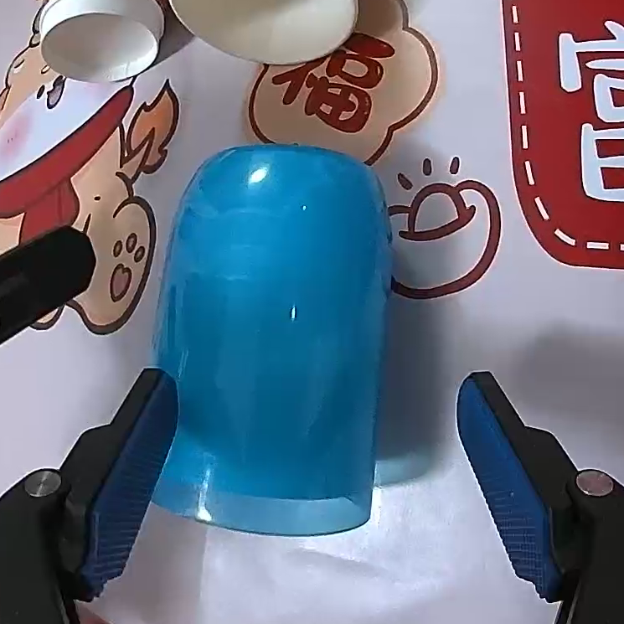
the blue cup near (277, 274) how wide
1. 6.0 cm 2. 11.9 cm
1.
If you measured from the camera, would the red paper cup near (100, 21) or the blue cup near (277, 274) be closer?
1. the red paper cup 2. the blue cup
2.
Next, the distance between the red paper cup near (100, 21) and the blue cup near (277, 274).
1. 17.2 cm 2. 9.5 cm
1.
